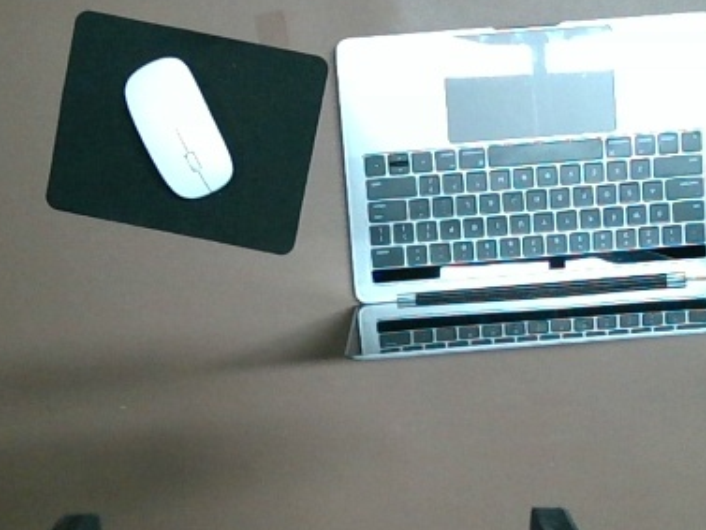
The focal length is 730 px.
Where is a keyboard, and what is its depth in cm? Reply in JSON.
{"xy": [594, 193], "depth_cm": 58.2}
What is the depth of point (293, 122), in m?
0.585
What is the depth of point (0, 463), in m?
0.609
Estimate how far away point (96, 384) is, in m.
0.604
